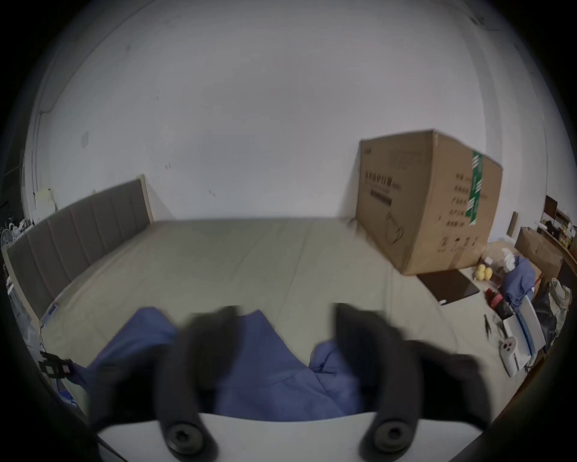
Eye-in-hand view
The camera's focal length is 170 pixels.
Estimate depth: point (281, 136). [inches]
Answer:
The camera is 34.3 inches from point (281, 136).
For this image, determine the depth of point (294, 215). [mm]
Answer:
1062 millimetres.
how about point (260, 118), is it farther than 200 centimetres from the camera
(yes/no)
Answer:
no
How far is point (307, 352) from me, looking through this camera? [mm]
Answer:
It's about 298 millimetres away.
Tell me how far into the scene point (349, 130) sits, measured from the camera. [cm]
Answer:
Looks like 83.0 centimetres.
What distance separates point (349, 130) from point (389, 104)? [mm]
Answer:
They're about 346 millimetres apart.
